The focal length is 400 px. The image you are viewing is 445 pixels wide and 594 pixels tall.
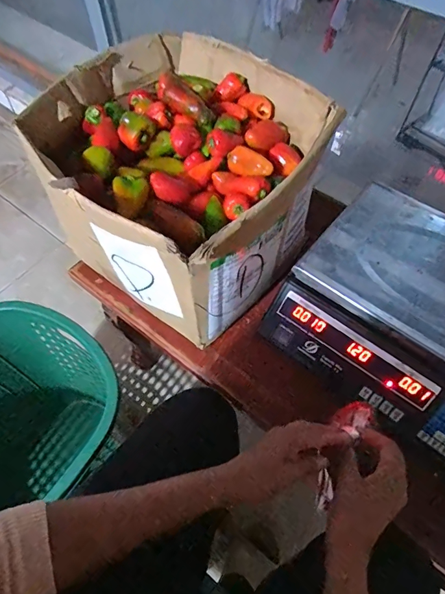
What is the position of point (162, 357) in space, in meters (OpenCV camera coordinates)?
(-0.160, 0.162, 1.077)

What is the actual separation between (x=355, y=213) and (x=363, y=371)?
245 millimetres

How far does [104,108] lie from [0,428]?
0.687m

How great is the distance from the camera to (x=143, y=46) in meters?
0.658

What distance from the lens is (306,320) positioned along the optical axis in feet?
1.967

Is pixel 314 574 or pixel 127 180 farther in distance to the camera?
pixel 127 180

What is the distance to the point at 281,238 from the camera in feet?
1.850

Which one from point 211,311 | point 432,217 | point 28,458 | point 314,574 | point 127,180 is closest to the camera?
point 314,574

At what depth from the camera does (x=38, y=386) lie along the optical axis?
88.1 centimetres

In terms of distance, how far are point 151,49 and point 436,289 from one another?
0.585 metres

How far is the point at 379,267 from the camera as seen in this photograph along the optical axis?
0.585 meters

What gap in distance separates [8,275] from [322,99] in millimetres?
1069

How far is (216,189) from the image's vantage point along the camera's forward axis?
23.01 inches

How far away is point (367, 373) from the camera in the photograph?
0.566 m

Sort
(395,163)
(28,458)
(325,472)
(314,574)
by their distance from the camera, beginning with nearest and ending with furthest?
(314,574), (325,472), (28,458), (395,163)

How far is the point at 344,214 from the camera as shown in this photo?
63.7cm

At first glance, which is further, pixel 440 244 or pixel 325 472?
pixel 440 244

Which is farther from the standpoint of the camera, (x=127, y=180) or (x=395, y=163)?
(x=395, y=163)

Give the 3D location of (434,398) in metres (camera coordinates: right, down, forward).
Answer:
(0.277, 0.133, 0.525)

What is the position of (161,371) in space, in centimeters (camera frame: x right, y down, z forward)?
(-16.3, 19.9, 107.2)

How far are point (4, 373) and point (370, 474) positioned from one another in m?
0.698

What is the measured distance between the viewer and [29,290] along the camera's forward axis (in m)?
1.244

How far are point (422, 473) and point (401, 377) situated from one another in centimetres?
12.8
